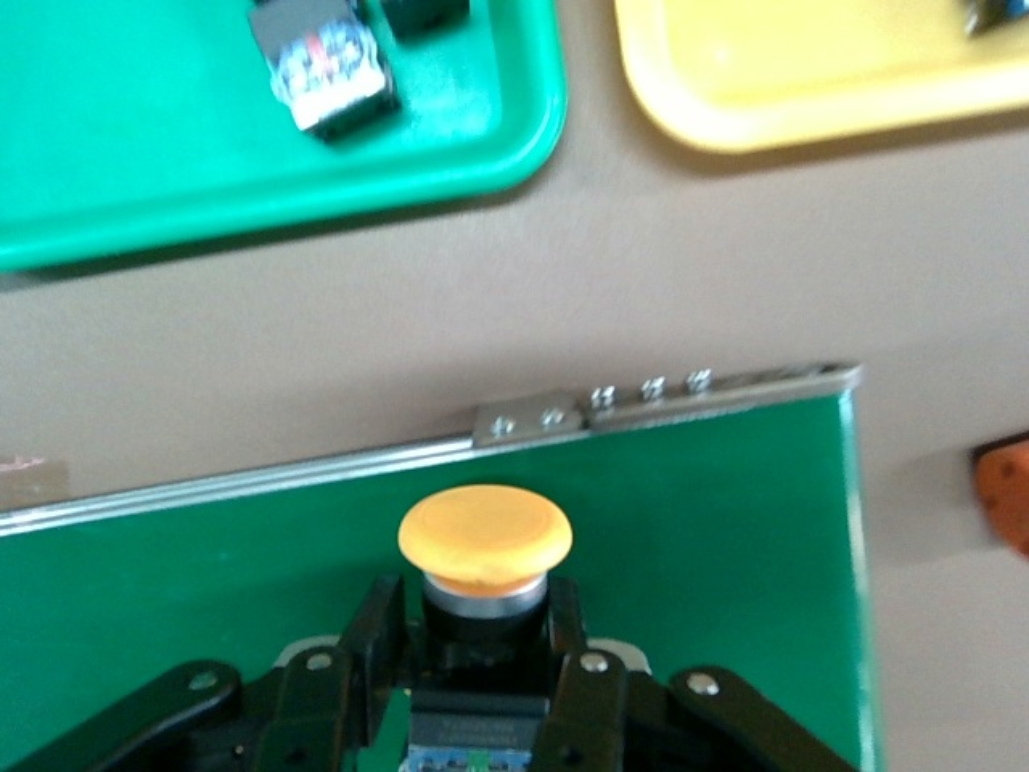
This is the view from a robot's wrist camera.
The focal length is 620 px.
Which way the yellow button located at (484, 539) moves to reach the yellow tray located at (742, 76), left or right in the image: right.
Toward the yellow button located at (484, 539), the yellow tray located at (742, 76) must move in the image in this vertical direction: down.
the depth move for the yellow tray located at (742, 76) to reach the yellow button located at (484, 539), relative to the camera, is closer
